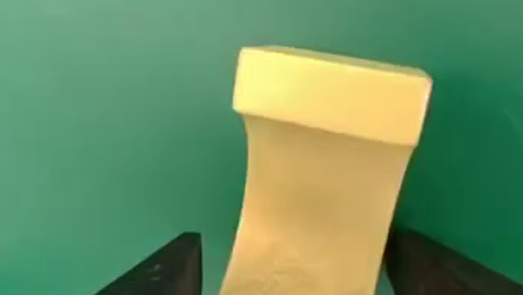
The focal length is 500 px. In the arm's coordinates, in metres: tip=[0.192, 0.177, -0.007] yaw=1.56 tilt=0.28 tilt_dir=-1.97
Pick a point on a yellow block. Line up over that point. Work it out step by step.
Yellow block: pixel (311, 230)
Spot straight below the gripper: (295, 256)
Error right in the image ~ 0.005 m
Error up in the image ~ 0.013 m
Image right, in the arm's axes = (cos(yaw), sin(yaw)) = (cos(1.56), sin(1.56)) = (0.011, 1.000)
Image up, in the arm's axes = (-sin(yaw), cos(yaw)) = (-1.000, 0.011)
Move = error right * image right + error up * image up = 0.005 * (0.011, 1.000) + 0.013 * (-1.000, 0.011) = (-0.013, 0.005) m
New position = tip + move = (0.192, 0.177) + (-0.013, 0.005) = (0.179, 0.182) m
Distance to move = sqrt((-0.013)**2 + 0.005**2) = 0.014 m
Already lined up (within 0.02 m)? 0.014 < 0.02, so yes
